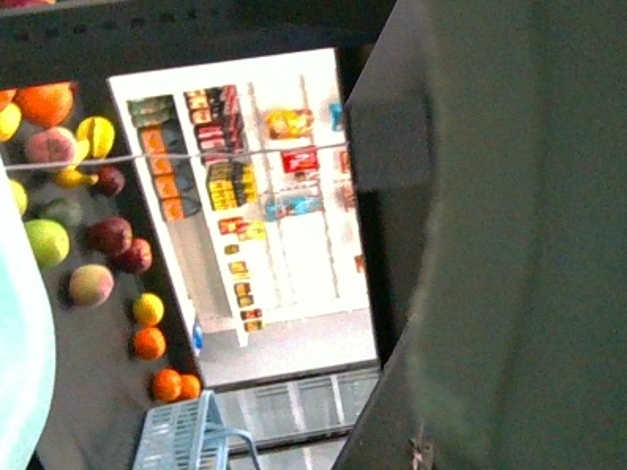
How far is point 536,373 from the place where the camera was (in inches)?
3.41

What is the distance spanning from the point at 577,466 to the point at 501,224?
0.036m

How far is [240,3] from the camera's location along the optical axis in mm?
559

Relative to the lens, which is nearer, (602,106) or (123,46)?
(602,106)

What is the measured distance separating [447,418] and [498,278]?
0.025 meters

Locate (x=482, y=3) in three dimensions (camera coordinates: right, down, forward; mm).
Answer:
(21, -29, 77)

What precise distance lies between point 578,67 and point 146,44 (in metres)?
0.572

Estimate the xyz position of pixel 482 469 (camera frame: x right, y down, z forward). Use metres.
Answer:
(0.026, 0.036, 0.095)

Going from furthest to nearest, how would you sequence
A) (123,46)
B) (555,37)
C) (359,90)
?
(123,46)
(359,90)
(555,37)

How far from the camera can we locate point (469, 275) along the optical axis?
0.090 m

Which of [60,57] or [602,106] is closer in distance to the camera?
[602,106]

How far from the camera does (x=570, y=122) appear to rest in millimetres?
75

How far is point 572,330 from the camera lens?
83 millimetres

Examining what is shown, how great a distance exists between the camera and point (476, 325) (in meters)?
0.091

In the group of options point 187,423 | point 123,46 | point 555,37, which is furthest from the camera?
point 187,423

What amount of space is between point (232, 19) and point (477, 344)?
1.752ft

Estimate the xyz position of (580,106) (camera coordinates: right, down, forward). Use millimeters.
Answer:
(33, -16, 74)

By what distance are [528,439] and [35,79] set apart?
2.072ft

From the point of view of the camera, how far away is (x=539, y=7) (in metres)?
0.072

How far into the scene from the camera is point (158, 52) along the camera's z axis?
60.1 centimetres

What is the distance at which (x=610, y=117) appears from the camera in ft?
0.240
